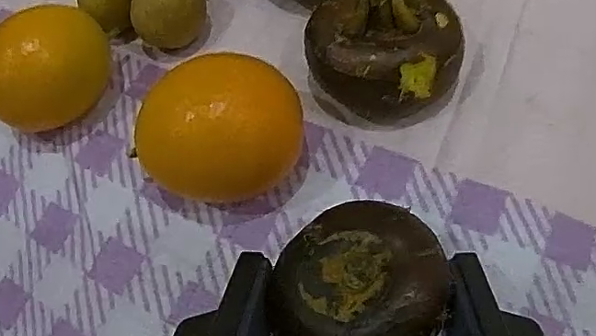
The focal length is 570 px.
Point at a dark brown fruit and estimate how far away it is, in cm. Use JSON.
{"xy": [361, 286], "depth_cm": 10.5}
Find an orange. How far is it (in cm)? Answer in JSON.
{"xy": [219, 128], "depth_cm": 12.1}
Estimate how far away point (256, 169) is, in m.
0.125
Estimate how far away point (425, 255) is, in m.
0.109
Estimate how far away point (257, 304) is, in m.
0.101
